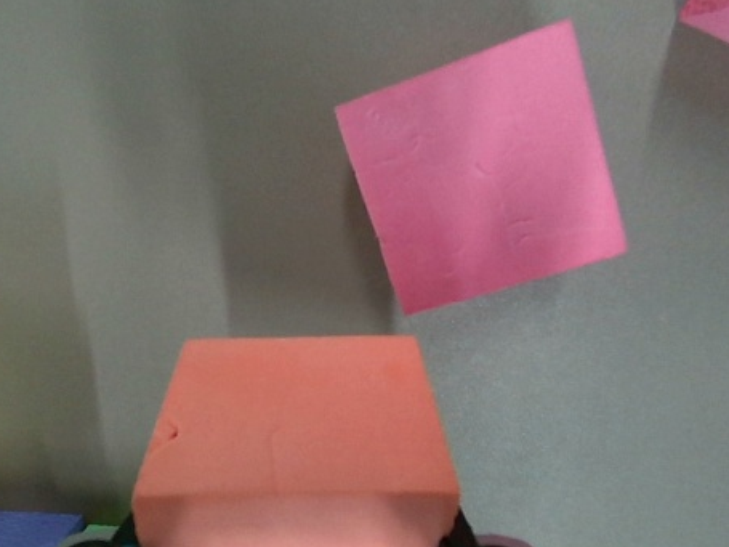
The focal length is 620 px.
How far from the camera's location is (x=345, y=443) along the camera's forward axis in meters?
0.12

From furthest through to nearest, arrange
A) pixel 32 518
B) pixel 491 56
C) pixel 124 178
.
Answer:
pixel 32 518, pixel 124 178, pixel 491 56

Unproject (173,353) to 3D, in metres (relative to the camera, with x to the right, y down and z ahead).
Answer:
(-0.078, 0.033, 0.249)

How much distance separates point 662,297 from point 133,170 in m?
0.20

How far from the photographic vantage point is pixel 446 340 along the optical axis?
0.769 feet

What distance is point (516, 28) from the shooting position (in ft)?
0.66

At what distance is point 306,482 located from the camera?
114mm

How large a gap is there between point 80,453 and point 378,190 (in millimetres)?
198

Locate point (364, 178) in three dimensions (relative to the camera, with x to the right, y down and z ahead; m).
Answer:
(0.000, -0.024, 0.161)

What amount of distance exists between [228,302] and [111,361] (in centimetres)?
6.0

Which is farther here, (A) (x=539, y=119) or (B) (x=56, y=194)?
(B) (x=56, y=194)

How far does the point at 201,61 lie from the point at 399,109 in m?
0.09

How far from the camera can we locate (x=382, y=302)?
23.3 centimetres

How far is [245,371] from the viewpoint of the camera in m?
0.15

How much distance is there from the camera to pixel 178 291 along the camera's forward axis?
9.49 inches

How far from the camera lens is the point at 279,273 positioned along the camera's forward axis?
234mm

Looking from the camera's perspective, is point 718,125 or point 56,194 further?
point 56,194

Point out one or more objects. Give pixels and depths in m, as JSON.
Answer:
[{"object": "red block", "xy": [481, 166], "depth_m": 0.157}, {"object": "orange block", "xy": [289, 496], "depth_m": 0.111}]
